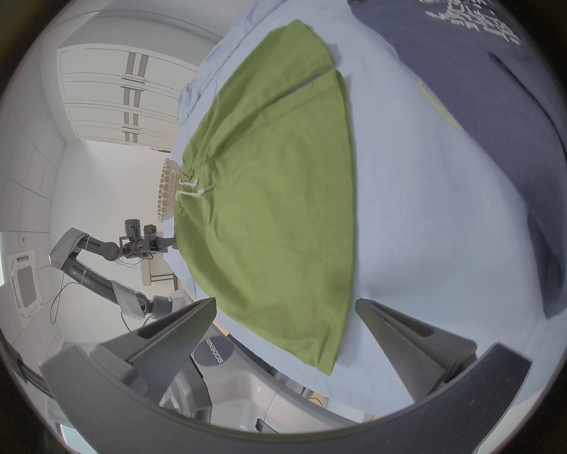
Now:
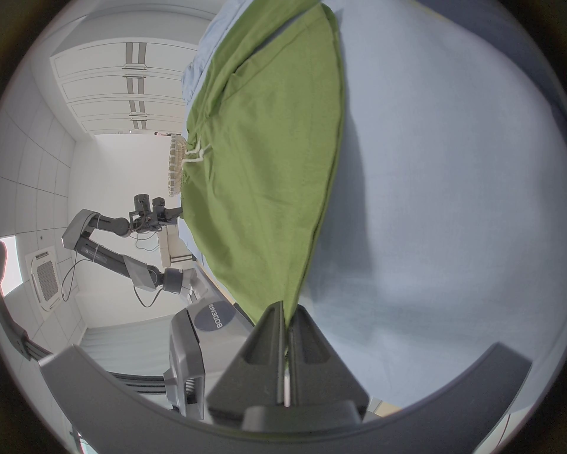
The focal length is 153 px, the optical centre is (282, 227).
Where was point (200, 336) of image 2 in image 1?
[202, 371]
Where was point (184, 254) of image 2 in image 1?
[165, 273]
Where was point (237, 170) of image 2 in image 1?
[244, 226]
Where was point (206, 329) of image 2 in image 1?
[207, 364]
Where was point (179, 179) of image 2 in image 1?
[171, 207]
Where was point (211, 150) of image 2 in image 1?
[212, 191]
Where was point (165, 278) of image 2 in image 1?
[154, 306]
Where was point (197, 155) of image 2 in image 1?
[193, 189]
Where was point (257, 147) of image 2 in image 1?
[268, 215]
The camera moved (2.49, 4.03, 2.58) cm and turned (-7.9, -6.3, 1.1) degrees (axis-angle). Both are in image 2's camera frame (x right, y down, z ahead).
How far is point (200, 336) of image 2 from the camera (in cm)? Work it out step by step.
Same point in image 1: (202, 371)
Lens distortion: too large to triangulate
Depth: about 19.5 cm
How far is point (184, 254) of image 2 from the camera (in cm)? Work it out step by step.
Same point in image 1: (165, 273)
Lens distortion: too large to triangulate
Depth: about 306.9 cm
